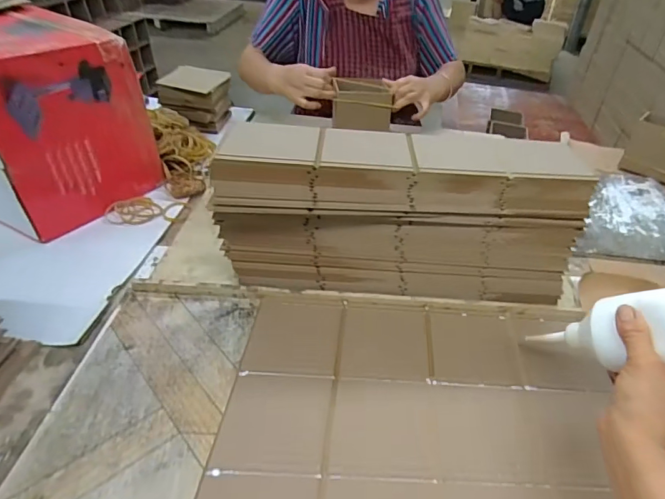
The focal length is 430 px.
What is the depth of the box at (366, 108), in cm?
92.3
